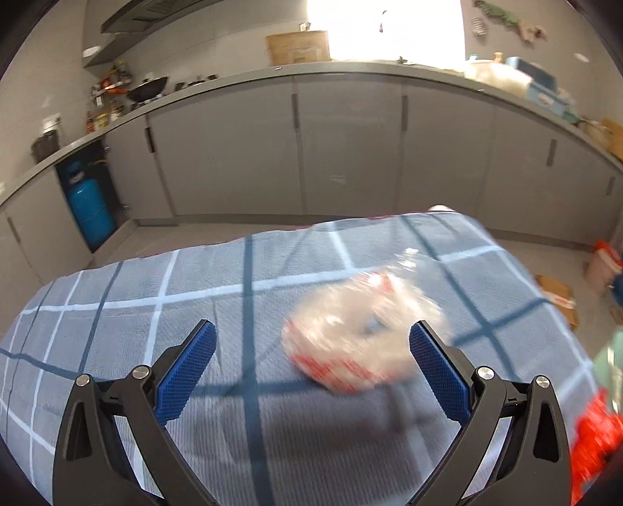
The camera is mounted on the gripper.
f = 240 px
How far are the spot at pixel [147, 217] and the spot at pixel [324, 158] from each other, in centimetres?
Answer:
118.8 cm
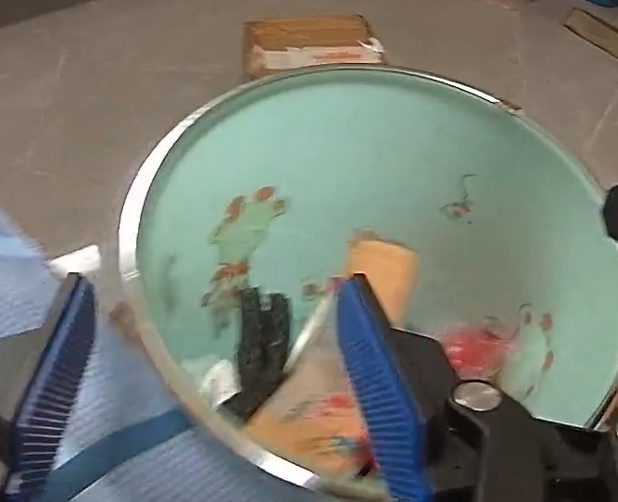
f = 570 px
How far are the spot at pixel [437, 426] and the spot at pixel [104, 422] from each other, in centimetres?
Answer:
11.5 cm
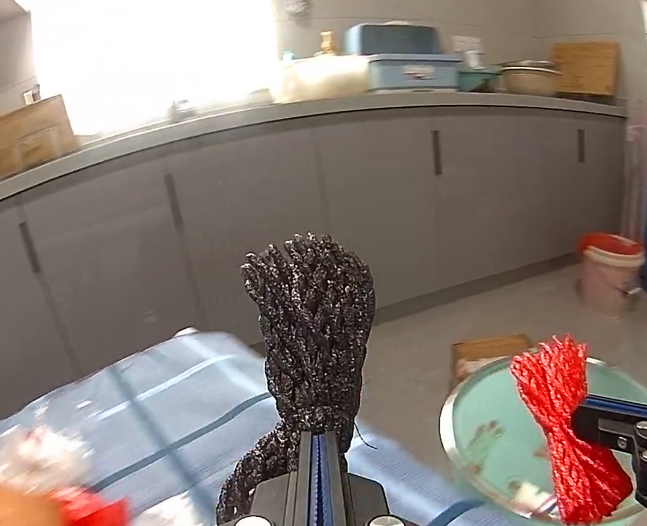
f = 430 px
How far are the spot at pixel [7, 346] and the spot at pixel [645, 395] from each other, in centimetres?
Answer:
143.0 cm
